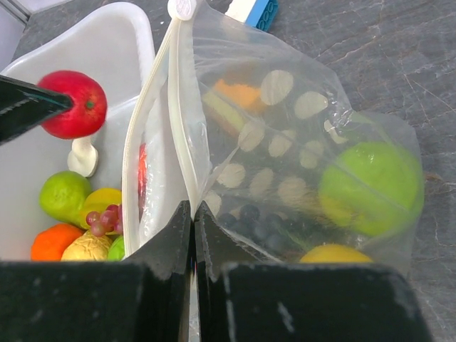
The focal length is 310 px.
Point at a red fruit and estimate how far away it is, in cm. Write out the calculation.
Position in the image: (79, 121)
Opposite edges: (69, 71), (76, 137)
Apparent size = sqrt((76 - 69)^2 + (137 - 71)^2) = 66 px
Real size: about 6.7 cm
Distance = focal length * real size / apparent size = 310 * 6.7 / 66 = 31.5 cm
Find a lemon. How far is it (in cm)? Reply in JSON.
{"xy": [333, 253], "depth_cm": 24.9}
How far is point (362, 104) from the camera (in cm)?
34.3
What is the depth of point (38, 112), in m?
0.283
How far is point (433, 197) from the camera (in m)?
0.283
